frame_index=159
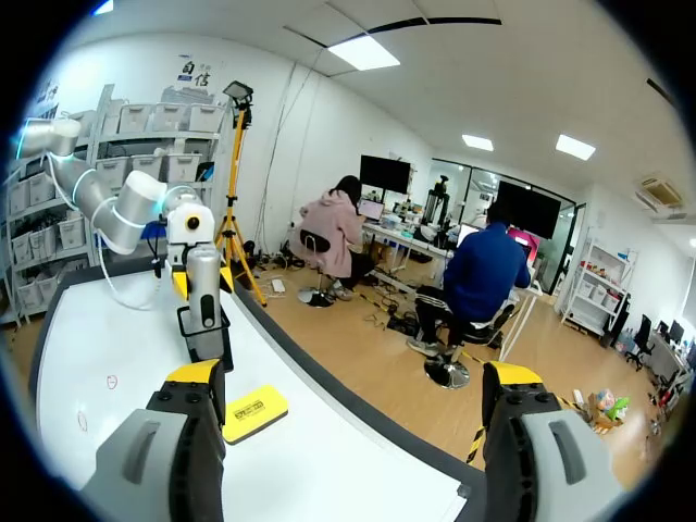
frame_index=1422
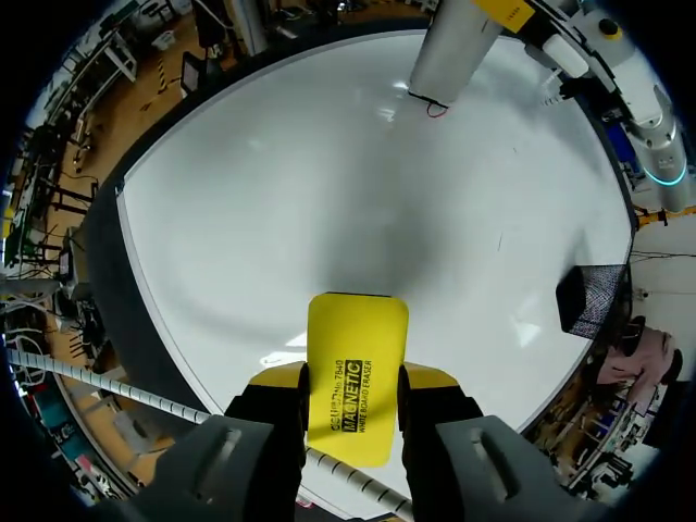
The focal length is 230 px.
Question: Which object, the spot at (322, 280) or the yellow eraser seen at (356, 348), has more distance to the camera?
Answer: spot at (322, 280)

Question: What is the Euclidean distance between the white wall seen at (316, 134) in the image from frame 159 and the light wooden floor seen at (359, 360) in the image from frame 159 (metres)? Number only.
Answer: 2.82

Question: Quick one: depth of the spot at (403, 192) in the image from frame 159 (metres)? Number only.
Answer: 2.36

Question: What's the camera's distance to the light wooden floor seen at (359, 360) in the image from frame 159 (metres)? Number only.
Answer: 1.49

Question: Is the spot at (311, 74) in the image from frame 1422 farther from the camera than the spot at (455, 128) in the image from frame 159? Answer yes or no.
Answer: no

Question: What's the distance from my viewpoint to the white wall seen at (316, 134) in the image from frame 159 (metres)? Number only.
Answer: 2.77

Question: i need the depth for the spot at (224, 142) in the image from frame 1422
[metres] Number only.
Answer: 0.18

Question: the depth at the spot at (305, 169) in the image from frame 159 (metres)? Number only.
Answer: 2.86

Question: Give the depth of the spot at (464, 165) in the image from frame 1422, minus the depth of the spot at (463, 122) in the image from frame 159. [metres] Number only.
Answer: -2.90

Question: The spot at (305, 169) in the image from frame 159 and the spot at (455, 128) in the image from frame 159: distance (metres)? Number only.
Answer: 2.92

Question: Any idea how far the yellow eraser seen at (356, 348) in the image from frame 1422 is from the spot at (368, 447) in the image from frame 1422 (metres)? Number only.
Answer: 0.06

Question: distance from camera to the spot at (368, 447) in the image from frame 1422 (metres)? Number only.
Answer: 0.09

